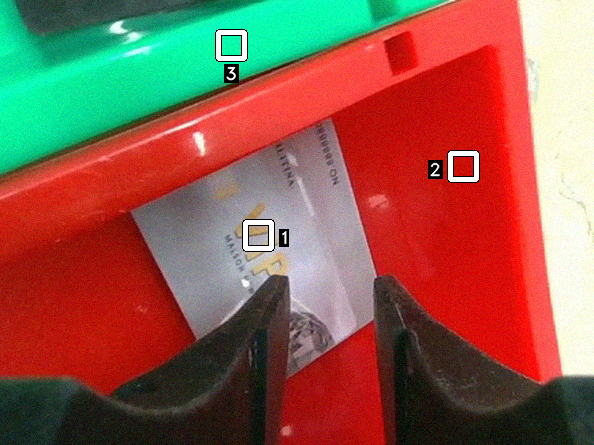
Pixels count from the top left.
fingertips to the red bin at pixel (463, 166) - 48 mm
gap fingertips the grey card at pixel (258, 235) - 34 mm
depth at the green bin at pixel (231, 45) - 82 mm
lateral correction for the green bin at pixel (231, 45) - left
